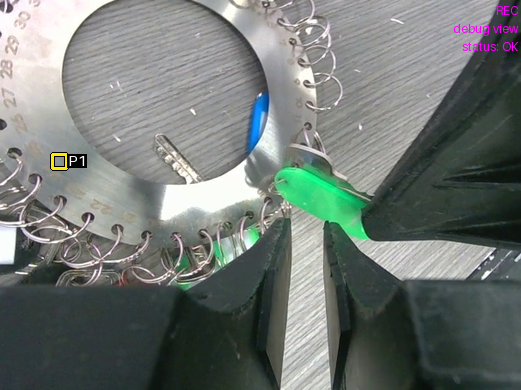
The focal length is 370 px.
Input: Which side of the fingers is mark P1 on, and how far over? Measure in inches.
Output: Left: 4 in
